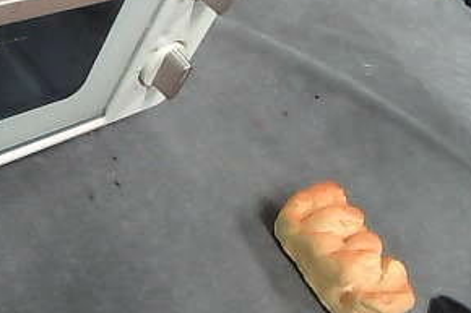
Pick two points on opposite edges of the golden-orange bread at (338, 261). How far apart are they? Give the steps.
True size ~ 5.7 cm
Edges: (308, 285), (375, 233)
Size in the image = sqrt((375 - 308)**2 + (285 - 233)**2) = 85 px
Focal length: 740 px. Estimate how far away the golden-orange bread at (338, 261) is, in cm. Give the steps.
Distance = focal length * true size / size in the image = 740 * 5.7 / 85 = 49.6 cm
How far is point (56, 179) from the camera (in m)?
0.481
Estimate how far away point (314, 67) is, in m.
0.695
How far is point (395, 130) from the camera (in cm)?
68.2
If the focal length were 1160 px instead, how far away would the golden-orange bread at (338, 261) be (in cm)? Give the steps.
Distance = focal length * true size / size in the image = 1160 * 5.7 / 85 = 77.8 cm
